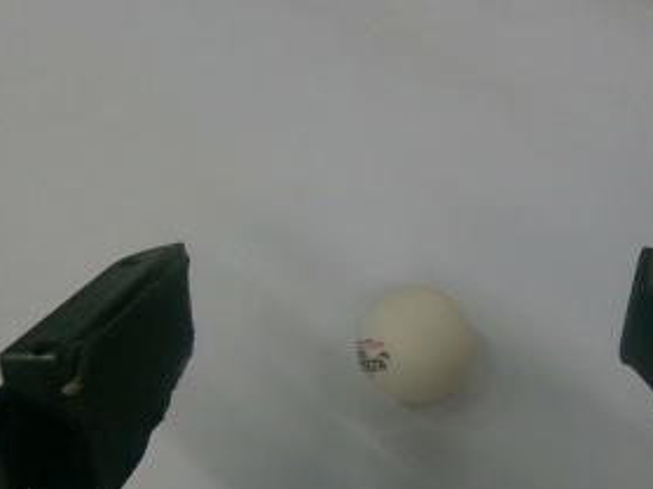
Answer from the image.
lens-to-surface at 148,139 distance: 26.4 centimetres
the surface at 539,17/the surface at 457,466 closer to camera: the surface at 457,466
the surface at 73,200 camera range: 24.3 centimetres
the surface at 214,73 depth from viewpoint: 29.1 centimetres
the surface at 209,487 camera distance: 17.3 centimetres
camera-to-surface at 52,295 distance: 21.4 centimetres
real distance the surface at 209,487 to the surface at 457,466: 8.5 centimetres
